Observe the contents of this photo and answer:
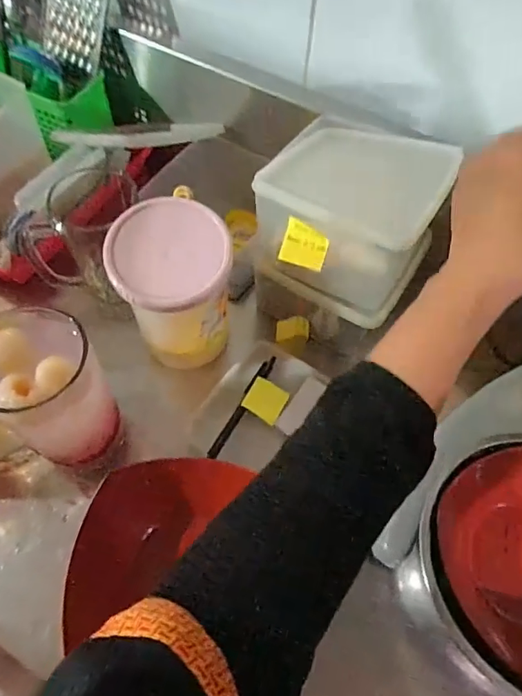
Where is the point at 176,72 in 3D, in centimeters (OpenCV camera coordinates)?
(-10.1, -33.0, 58.9)

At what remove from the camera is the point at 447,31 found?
0.429 m

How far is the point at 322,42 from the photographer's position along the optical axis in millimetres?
472

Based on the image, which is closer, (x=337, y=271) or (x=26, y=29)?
(x=337, y=271)

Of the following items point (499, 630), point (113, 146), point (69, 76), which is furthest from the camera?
point (69, 76)

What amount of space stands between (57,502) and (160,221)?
271 mm

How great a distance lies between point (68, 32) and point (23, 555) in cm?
54.5

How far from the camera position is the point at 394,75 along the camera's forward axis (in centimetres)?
46.5

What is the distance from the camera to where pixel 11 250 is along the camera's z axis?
495 mm

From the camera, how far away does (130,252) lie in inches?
15.86

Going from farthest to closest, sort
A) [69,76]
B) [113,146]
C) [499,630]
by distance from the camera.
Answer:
[69,76] > [113,146] > [499,630]

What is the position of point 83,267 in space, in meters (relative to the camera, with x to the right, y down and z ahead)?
(-0.180, -0.082, 0.499)

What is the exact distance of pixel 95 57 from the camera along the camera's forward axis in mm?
557

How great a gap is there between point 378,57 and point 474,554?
460 mm

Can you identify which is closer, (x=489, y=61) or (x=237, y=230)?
(x=489, y=61)

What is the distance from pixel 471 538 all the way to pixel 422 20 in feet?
1.493

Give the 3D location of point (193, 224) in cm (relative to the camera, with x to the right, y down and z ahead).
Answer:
(-5.6, -10.2, 40.5)

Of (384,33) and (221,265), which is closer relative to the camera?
(221,265)

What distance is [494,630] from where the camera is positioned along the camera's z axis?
403 millimetres

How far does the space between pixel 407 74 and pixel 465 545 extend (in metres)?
0.431

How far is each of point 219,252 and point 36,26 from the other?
42.6 cm

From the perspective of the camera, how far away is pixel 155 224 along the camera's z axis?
406mm

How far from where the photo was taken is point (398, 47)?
1.473 feet
